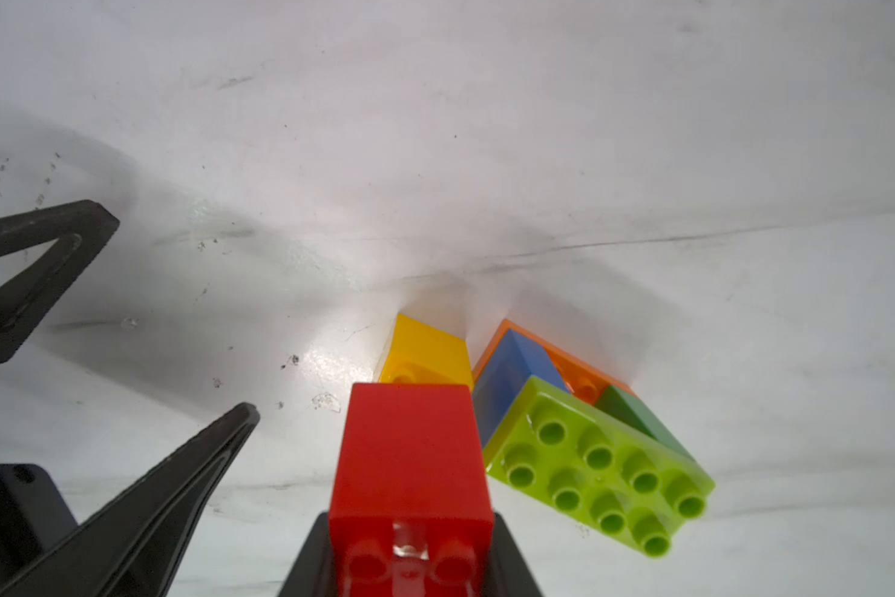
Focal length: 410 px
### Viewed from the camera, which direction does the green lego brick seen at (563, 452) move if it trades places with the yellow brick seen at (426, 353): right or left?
left

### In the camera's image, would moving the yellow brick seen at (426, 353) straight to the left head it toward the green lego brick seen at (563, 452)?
no

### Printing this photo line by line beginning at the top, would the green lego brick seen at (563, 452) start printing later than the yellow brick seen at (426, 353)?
yes

